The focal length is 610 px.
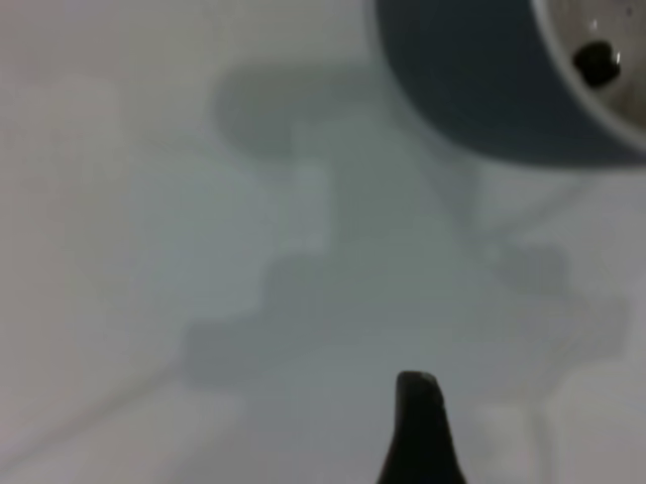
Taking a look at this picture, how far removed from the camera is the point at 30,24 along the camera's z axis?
176 millimetres

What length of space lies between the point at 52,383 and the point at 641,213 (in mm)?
209

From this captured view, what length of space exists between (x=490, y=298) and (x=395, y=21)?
0.099m

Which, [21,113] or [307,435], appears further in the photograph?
[307,435]

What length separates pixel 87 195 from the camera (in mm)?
189

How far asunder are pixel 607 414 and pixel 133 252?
185 mm

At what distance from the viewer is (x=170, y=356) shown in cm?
20.4

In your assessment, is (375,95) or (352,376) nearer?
(375,95)

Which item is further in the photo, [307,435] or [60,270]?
[307,435]

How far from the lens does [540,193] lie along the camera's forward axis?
0.695 ft

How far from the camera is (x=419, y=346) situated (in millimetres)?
218

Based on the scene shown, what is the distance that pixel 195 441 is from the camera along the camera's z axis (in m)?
0.213

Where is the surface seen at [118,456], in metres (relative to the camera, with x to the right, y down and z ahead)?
(-0.067, 0.071, 0.209)

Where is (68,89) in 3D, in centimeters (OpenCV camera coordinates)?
(-7.3, -4.6, 18.1)

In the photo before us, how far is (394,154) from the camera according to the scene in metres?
0.201

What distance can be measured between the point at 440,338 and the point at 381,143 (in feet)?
0.238

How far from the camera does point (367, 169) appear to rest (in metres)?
0.201
